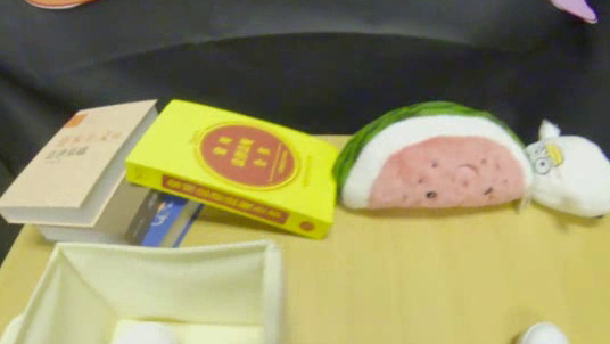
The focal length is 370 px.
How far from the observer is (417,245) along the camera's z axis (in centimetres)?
45.7

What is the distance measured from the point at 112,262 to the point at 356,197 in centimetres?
32.1

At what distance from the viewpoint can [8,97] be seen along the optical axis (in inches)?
24.83

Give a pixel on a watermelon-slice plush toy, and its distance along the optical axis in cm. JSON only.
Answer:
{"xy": [436, 160], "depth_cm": 44.7}

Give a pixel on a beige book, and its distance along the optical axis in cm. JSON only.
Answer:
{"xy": [72, 164], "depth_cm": 43.2}

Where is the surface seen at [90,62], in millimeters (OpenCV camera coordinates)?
(-399, -288, 628)

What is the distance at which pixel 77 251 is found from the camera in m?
0.241

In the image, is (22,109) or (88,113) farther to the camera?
(22,109)

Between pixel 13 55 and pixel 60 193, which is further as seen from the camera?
pixel 13 55

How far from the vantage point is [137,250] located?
9.43 inches

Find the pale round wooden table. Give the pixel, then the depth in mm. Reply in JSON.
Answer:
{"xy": [430, 308], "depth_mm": 374}

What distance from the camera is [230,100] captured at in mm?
722

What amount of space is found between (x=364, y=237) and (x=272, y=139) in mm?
202

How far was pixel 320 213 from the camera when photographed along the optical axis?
0.444 m

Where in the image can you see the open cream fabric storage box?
(260, 329)

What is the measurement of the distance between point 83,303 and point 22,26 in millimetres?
695

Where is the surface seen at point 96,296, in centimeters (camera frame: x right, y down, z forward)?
(-18.9, 12.5, 27.6)

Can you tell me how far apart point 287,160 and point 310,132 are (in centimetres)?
28.4

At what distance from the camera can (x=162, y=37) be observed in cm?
62.6

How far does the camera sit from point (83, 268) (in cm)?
25.4

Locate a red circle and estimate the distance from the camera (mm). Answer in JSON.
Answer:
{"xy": [238, 164], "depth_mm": 463}

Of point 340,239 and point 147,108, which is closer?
point 340,239
